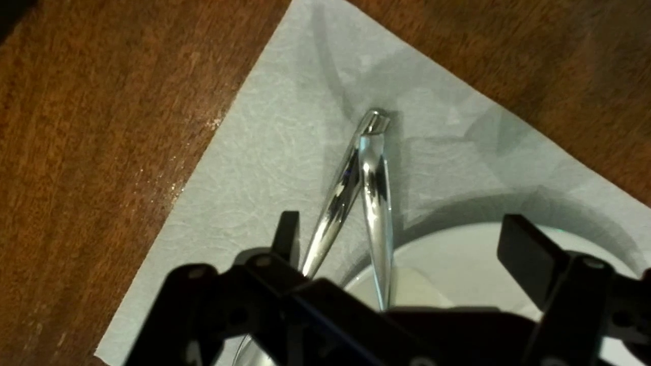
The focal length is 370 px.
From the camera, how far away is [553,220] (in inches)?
8.88

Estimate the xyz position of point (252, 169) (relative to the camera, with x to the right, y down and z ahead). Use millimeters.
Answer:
(-45, -9, 222)

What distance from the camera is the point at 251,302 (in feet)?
0.372

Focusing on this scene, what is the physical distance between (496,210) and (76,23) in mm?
260

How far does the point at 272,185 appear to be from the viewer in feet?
0.736

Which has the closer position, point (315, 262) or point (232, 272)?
point (232, 272)

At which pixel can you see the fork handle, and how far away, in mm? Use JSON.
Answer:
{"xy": [376, 208], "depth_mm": 219}

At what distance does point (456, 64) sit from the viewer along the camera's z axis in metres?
0.207

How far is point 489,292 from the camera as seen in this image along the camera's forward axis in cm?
23.2

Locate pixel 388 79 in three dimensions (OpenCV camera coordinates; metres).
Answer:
(0.034, -0.059, 0.208)

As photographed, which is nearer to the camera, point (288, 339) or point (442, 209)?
point (288, 339)

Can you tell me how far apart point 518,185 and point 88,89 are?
0.254 m

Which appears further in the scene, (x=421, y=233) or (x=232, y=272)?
(x=421, y=233)

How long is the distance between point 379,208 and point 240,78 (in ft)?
0.356

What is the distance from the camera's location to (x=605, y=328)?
8.3cm

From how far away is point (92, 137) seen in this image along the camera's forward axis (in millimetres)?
219

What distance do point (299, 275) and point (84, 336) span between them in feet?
0.754

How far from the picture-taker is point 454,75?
209 mm
